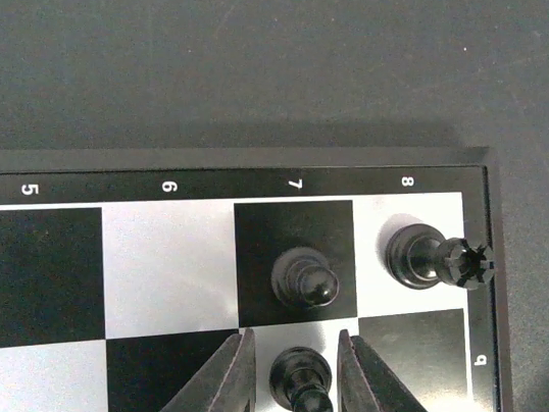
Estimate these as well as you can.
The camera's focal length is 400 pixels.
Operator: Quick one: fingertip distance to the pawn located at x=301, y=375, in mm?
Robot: approximately 4 millimetres
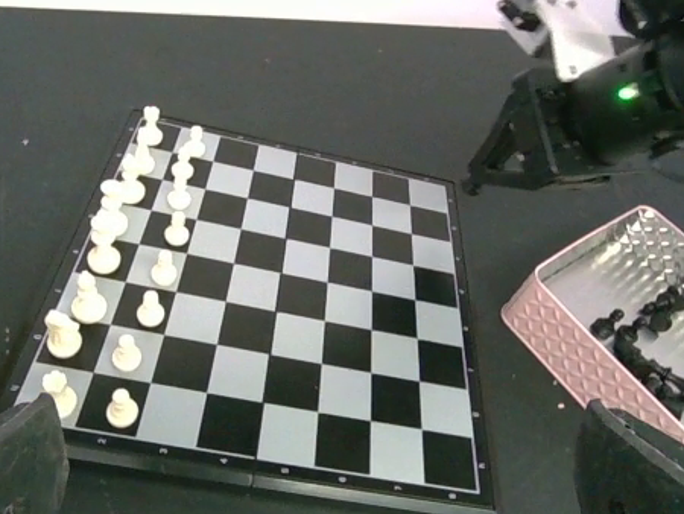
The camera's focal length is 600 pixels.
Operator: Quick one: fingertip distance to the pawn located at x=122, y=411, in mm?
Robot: approximately 244 millimetres
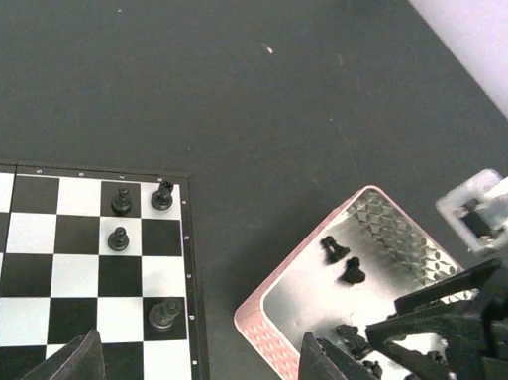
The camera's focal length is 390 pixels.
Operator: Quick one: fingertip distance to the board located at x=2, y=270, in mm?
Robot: approximately 215 millimetres
